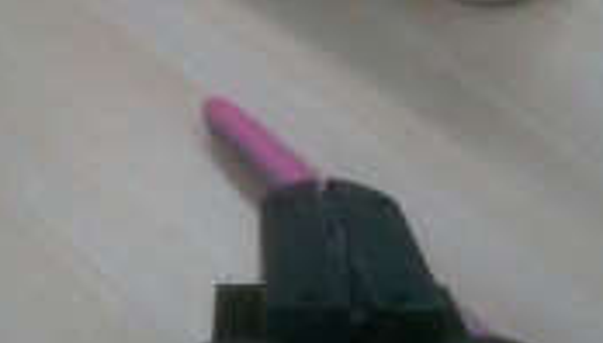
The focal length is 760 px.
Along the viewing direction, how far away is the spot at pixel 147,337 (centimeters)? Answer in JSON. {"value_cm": 15.4}
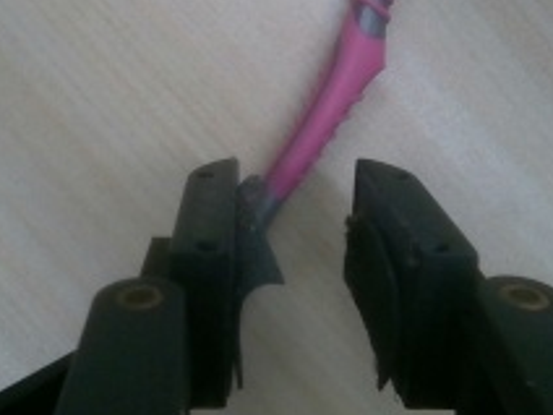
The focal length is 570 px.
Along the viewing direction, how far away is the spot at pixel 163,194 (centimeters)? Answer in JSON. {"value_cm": 12.7}
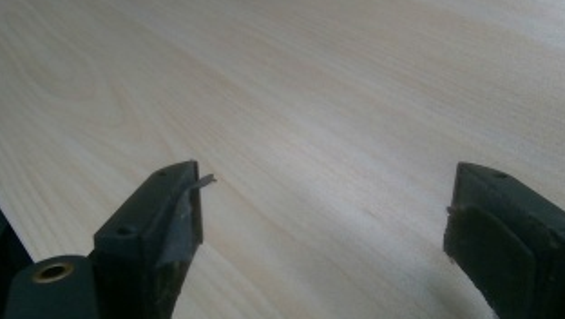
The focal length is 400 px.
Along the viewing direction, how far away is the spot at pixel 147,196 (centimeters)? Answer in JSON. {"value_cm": 8.0}
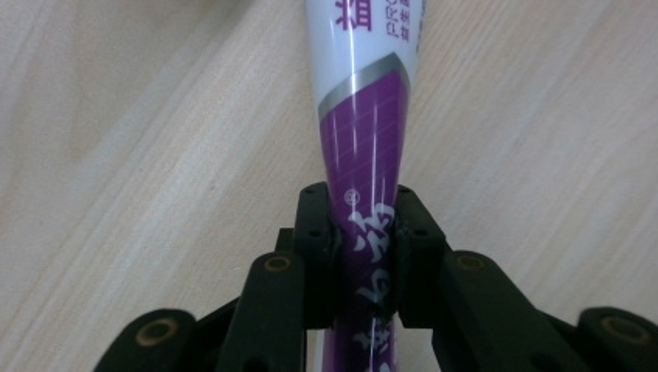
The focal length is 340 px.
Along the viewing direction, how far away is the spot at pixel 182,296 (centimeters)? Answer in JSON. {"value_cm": 12.7}
